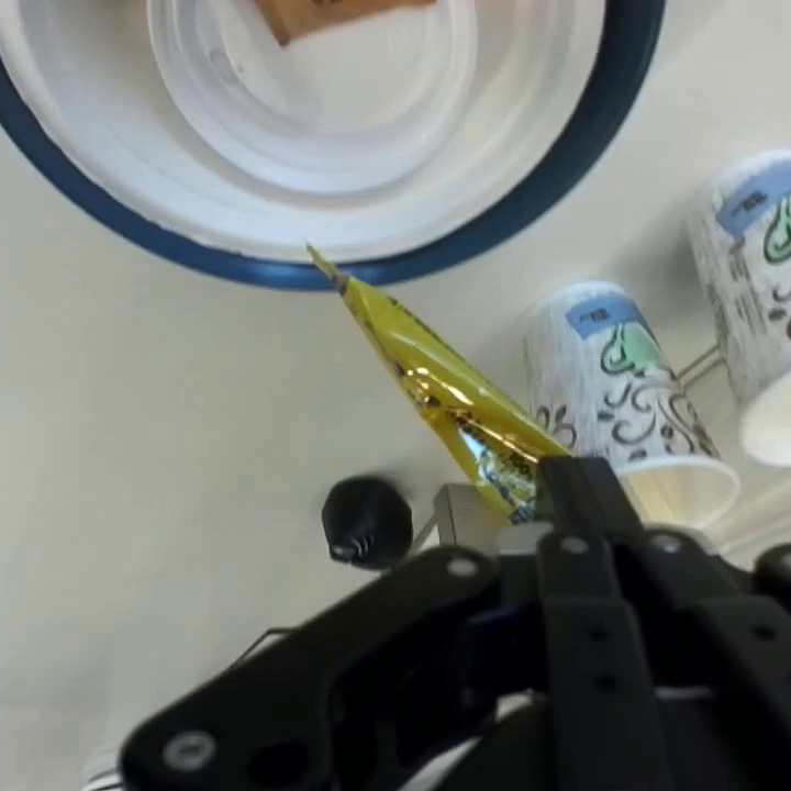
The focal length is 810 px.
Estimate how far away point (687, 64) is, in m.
0.298
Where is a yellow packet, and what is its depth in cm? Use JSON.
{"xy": [491, 435], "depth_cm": 17.1}
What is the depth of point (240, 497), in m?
0.527
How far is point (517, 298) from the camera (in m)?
0.397
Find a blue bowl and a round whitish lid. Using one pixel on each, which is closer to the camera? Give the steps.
Blue bowl: pixel (628, 58), depth ≈ 22.3 cm
Round whitish lid: pixel (330, 111), depth ≈ 25.8 cm
Depths: 22.3 < 25.8
Closer to the camera: blue bowl
